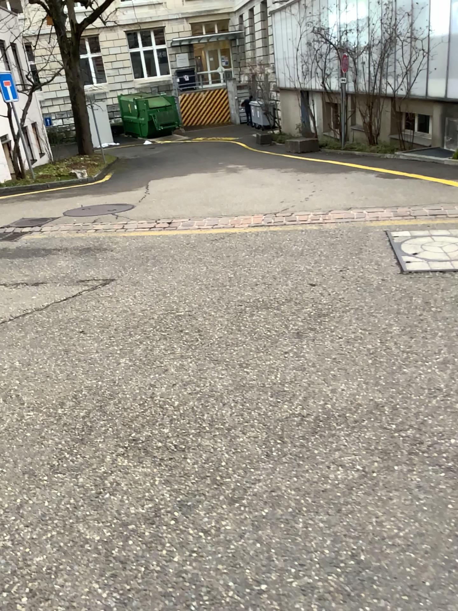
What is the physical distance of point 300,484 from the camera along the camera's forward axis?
199 centimetres

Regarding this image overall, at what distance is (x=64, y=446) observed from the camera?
233 centimetres

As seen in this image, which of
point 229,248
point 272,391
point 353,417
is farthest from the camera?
point 229,248

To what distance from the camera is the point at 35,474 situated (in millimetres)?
2172

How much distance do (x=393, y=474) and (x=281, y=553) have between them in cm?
58

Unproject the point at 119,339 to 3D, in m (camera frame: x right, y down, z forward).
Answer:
(-0.70, 0.26, 3.27)

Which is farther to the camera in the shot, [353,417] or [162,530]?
[353,417]

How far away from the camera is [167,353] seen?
3049mm

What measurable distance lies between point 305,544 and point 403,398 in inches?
39.4

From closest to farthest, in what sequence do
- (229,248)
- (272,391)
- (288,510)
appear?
(288,510)
(272,391)
(229,248)

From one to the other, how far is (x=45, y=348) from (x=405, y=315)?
7.65 ft

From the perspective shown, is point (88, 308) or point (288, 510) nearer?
point (288, 510)

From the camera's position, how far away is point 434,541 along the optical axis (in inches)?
67.2

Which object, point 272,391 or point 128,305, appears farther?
point 128,305

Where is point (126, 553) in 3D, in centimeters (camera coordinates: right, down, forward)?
(-36, 89, 176)

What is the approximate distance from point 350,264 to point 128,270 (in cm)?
193

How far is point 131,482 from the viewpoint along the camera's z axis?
6.82ft

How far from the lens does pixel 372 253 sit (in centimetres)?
441

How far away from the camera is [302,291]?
12.3 feet

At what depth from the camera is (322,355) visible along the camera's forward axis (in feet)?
9.47

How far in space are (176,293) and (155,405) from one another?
4.82 feet

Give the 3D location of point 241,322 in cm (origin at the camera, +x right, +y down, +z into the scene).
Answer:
(9, 16, 337)

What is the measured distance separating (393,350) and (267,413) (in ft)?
2.97
